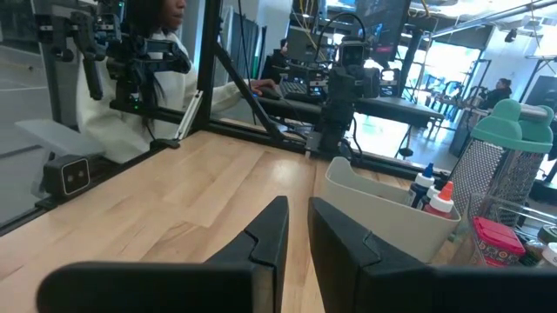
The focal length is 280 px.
How far away from the viewer does the spot at column 153, row 22 sit in mm? A rough figure will do. Format: JSON
=> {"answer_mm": 827}
How far from the camera would you say the spot at column 175, row 190 is in mm? A rough figure will do. Format: JSON
=> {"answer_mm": 466}
whether the spot at column 34, row 220 is farther from the viewer than the spot at column 486, row 78
Format: JSON
=> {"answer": false}
I need the actual distance from the spot at column 486, row 78 to the spot at column 476, row 76, not the on-screen one. In mm, please. A rough figure will do. Format: JSON
=> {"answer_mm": 132}
Order the spot at column 190, row 156 and the spot at column 512, row 242 by distance to the camera: which is closest? Format: JSON
=> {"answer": "spot at column 512, row 242"}
Looking at this photo, what's the depth of the spot at column 476, row 76 in mm? A rough figure will do. Format: JSON
=> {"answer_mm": 4135}
Checking: how far is the spot at column 190, row 156 from the spot at column 512, row 242 in mm? A rough figure will do. Format: JSON
=> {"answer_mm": 554}
